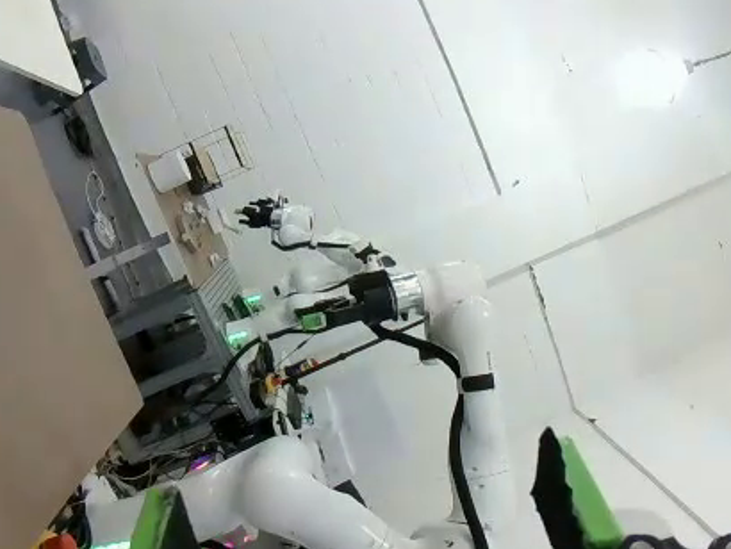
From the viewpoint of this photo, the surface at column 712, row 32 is 3.89 meters away.
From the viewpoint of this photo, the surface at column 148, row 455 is 2.73 meters away.
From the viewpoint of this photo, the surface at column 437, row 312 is 1.09 meters away.
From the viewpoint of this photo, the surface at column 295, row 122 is 4.10 meters away.
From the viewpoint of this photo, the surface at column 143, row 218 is 4.22 meters away.
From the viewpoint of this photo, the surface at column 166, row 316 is 2.67 meters away.
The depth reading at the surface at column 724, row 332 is 4.23 meters.
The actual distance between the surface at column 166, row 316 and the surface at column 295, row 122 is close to 1.89 meters.
